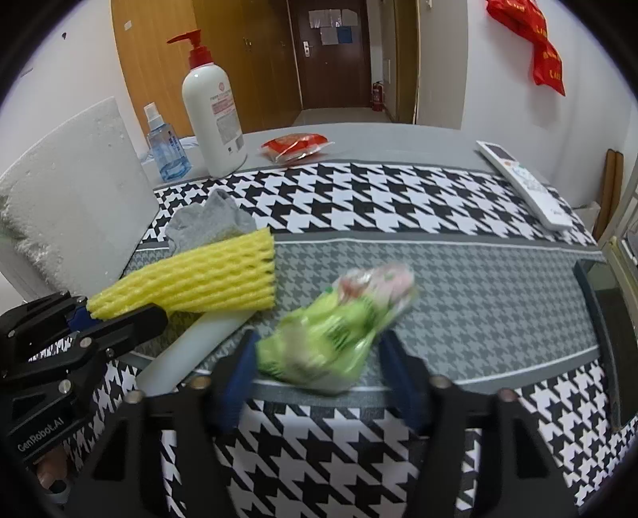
The point at (x=321, y=307) sits 108 mm from the camera.
From the point at (x=130, y=329) to the point at (x=450, y=155) it is 367 mm.
The image puts the point at (x=510, y=376) at a depth of 99 mm.
Between the point at (x=504, y=138) and the point at (x=362, y=257), the distance is 1337 mm.
By my estimate, the point at (x=130, y=329) is 90 mm from the camera.
In the comparison between the point at (x=362, y=257) and the point at (x=504, y=138), the closer to the camera is the point at (x=362, y=257).
The point at (x=450, y=155) sits 265 mm from the camera.
